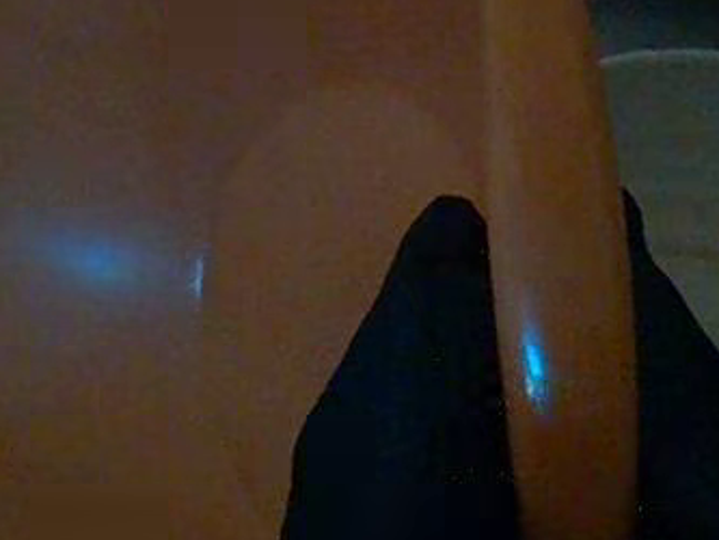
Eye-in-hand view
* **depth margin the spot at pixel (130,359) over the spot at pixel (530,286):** 13.7 centimeters
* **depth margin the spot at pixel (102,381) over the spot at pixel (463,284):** 13.0 centimeters
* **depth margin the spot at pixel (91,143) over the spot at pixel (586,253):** 13.8 centimeters
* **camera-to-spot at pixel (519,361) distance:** 6.1 centimeters
